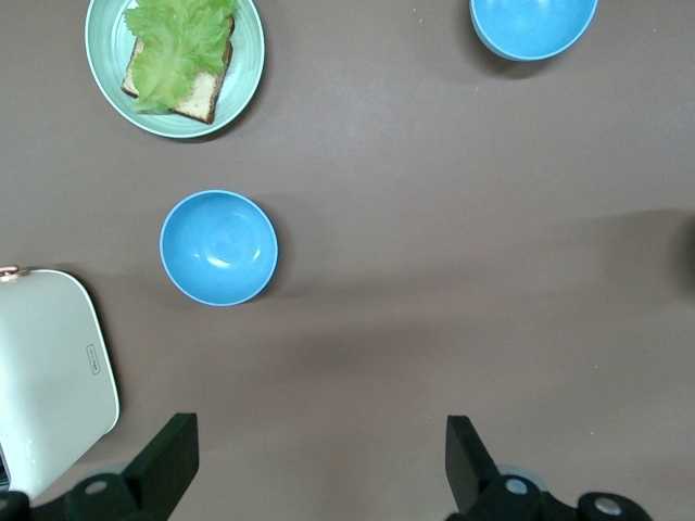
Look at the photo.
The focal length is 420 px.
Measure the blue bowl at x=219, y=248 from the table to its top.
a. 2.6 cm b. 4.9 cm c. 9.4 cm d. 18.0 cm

b. 4.9 cm

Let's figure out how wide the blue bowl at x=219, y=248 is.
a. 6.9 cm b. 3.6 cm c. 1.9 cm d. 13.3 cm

d. 13.3 cm

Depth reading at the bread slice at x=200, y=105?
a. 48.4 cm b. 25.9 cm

a. 48.4 cm

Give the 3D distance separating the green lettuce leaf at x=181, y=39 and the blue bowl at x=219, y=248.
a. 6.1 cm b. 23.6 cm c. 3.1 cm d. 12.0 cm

b. 23.6 cm

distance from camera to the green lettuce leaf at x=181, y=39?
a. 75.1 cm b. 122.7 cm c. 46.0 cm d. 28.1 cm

c. 46.0 cm

